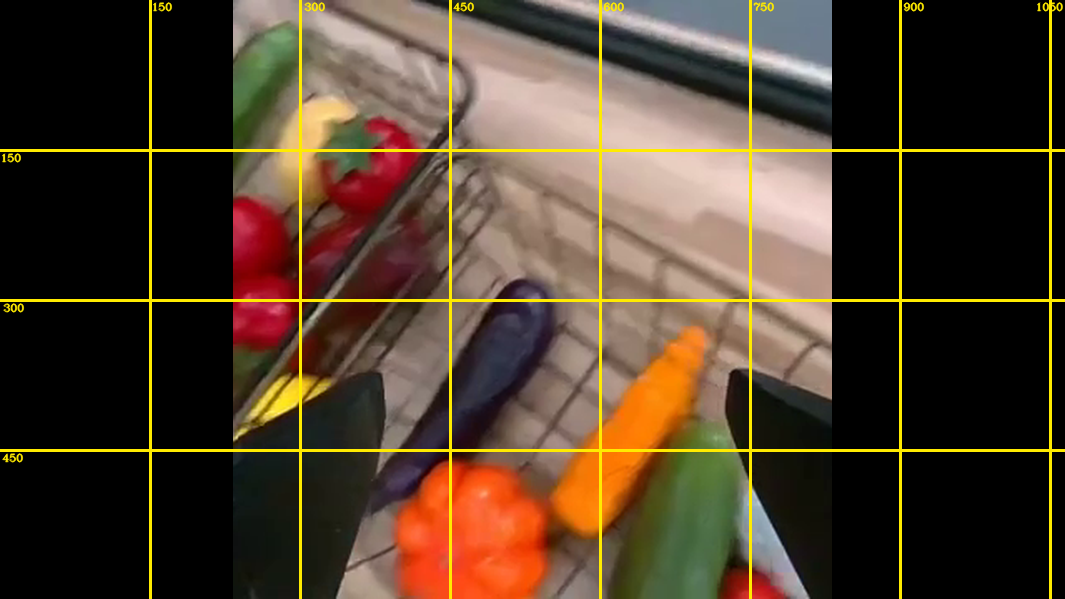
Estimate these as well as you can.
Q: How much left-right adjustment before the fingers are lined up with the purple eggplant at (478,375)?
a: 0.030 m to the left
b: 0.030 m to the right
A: a
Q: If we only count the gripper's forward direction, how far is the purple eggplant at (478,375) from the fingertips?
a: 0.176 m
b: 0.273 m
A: a
